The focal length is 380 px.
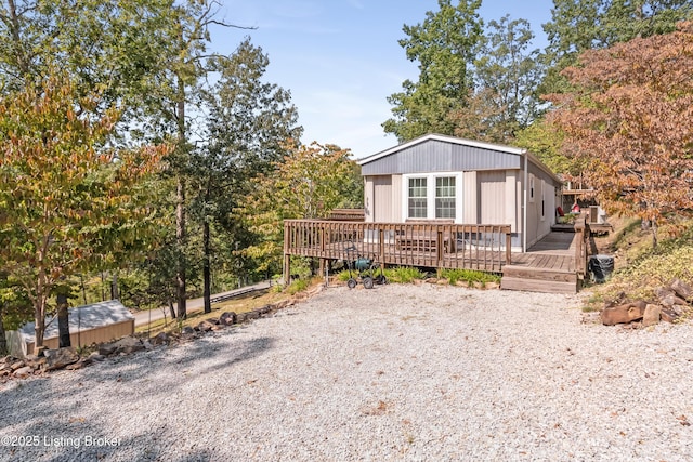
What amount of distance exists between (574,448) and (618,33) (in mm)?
36180

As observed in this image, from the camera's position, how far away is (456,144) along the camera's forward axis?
441 inches

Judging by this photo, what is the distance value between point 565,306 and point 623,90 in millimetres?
7761

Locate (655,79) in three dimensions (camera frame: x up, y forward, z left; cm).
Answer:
(411, 1037, -837)

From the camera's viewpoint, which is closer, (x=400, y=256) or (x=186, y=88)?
(x=400, y=256)

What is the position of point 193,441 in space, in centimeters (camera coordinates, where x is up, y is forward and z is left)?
(-183, 331, 133)

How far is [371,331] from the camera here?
6.07 m

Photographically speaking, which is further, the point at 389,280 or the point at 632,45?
the point at 632,45

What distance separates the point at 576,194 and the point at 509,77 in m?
17.1

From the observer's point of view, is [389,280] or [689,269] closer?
[689,269]

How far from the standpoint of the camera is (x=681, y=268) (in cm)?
618

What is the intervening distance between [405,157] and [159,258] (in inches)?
413

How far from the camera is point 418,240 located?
32.0 feet

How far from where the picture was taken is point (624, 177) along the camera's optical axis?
8352 millimetres

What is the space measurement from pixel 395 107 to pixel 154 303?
2433 centimetres

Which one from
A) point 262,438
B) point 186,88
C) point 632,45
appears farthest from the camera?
point 186,88

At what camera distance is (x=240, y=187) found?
17.4 m

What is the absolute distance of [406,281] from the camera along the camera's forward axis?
9523 millimetres

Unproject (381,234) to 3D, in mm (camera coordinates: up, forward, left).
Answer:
(-86, 10078, -927)

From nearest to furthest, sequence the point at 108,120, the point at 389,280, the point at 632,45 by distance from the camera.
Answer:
the point at 108,120 → the point at 389,280 → the point at 632,45

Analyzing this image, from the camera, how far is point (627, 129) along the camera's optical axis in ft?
28.5

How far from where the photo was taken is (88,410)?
13.0 feet

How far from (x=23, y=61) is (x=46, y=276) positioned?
9.84 meters
